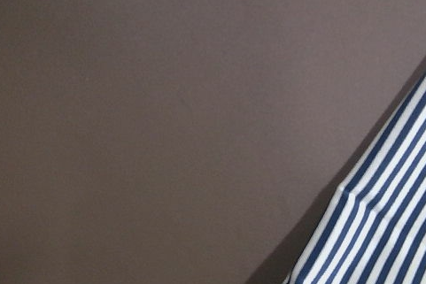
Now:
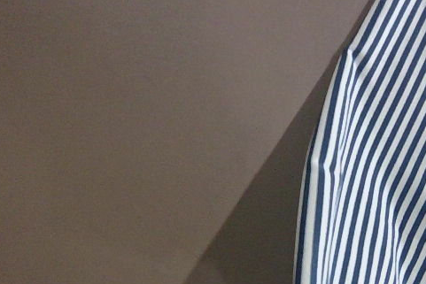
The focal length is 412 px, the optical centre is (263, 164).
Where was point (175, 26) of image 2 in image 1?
[223, 39]
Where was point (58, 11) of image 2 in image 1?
[90, 15]
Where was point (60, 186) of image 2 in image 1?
[74, 217]
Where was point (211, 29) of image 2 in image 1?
[264, 45]
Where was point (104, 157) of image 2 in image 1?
[128, 186]
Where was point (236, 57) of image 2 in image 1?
[292, 78]
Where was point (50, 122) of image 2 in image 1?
[69, 141]
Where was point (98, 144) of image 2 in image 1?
[122, 171]
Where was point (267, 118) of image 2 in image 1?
[324, 153]
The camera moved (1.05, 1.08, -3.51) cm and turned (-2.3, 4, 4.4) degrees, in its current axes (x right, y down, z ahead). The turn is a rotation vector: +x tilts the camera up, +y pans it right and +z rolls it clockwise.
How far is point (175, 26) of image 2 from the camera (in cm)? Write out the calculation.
In image 1: (223, 39)
Lens distortion: small
Corrected for the turn = (223, 39) rotated by (2.3, -4, -4.4) degrees = (183, 24)
Disparity in x = 183 - 175 = 8 px, too small to triangulate
Depth ≈ 20.8 cm
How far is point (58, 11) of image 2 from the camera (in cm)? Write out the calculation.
In image 1: (90, 15)
Lens distortion: small
Corrected for the turn = (90, 15) rotated by (2.3, -4, -4.4) degrees = (40, 6)
Disparity in x = 40 - 58 = -18 px
Pixels from centre = 40 - 263 = -223 px
Depth = (focal length · move right - pixels from centre · move ahead) / disparity = (412 · 1.05 - (-223) · (-3.51)) / (-18) = (432.6 - 782.73) / (-18) = -350.13 / (-18) = 19.5 cm
